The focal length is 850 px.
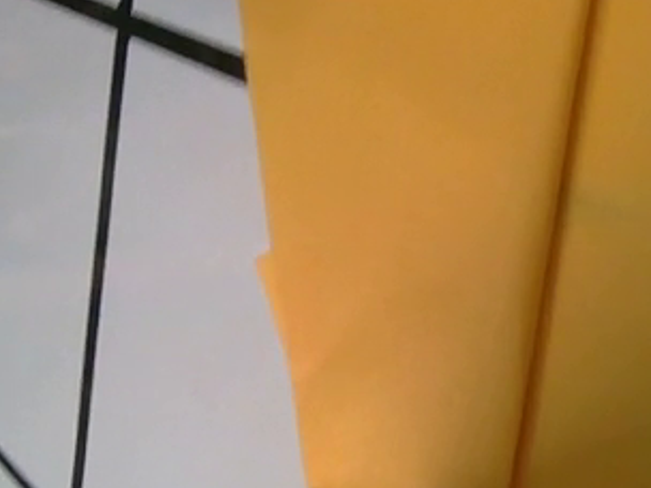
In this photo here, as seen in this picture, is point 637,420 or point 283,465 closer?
point 637,420

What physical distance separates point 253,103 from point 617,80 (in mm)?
52

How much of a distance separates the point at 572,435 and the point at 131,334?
83 millimetres

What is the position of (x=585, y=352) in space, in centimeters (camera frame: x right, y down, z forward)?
(2.6, 1.1, 8.2)

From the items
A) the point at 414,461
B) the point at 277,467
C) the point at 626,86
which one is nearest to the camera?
the point at 626,86

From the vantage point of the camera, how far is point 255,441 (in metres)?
0.122

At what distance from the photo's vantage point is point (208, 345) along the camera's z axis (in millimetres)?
128

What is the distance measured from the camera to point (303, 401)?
11.2 cm

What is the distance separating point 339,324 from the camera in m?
0.105

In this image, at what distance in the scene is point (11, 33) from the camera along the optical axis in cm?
16.3

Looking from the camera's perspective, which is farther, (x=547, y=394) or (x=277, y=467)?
(x=277, y=467)

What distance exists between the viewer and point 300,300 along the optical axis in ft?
0.362

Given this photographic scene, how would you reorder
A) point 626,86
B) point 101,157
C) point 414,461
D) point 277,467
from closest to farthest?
1. point 626,86
2. point 414,461
3. point 277,467
4. point 101,157

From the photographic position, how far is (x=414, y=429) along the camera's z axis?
0.322 ft

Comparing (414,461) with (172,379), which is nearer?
(414,461)

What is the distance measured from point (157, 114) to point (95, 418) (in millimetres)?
59

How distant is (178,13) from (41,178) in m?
0.052

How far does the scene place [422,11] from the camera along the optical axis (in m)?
0.092

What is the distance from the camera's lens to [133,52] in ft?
0.441

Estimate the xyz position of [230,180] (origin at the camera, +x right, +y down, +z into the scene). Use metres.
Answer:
(-0.013, -0.009, 0.120)

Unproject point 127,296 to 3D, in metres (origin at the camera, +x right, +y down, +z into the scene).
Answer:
(-0.033, 0.009, 0.143)

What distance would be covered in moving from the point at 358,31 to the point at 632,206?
40 mm
